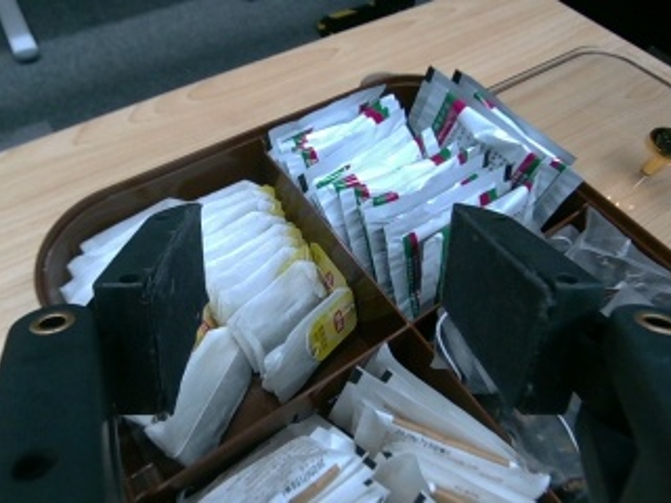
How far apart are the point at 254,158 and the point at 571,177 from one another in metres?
0.161

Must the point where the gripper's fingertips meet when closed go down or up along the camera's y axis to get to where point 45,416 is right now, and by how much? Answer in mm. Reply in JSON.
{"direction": "down", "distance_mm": 18}

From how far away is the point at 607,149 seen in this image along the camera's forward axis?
362mm

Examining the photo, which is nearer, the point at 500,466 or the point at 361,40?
the point at 500,466

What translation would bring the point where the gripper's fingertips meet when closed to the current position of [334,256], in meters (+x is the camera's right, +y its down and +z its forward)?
(0.000, 0.001, 0.116)

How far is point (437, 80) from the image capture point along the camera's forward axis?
268mm

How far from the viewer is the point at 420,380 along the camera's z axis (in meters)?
0.201

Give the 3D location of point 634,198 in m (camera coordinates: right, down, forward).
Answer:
(0.208, -0.037, 0.337)

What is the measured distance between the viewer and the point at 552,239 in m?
0.241

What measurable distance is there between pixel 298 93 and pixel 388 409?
0.858 feet

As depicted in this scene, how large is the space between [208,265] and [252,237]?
0.027 metres

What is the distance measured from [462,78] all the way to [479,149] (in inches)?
1.96

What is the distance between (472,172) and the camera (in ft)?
0.807

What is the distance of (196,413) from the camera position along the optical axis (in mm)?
187

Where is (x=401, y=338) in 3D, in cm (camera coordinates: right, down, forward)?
(2.8, 3.7, 19.8)

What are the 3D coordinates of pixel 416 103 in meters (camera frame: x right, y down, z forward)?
(0.049, -0.091, 0.287)

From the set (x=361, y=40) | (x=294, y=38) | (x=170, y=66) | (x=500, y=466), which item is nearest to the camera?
(x=500, y=466)

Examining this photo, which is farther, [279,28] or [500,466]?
[279,28]

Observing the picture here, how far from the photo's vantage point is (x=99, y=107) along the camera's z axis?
1.242 meters

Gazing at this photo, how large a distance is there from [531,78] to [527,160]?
20.4 cm

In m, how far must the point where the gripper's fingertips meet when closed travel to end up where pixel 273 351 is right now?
0.095

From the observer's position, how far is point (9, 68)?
50.67 inches

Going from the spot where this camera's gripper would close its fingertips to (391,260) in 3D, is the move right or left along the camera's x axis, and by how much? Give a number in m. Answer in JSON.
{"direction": "right", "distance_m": 0.027}

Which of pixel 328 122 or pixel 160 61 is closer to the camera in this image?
pixel 328 122

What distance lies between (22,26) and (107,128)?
58.55 inches

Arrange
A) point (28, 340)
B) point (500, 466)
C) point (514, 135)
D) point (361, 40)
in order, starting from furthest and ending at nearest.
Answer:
1. point (361, 40)
2. point (514, 135)
3. point (500, 466)
4. point (28, 340)

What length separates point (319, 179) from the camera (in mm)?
238
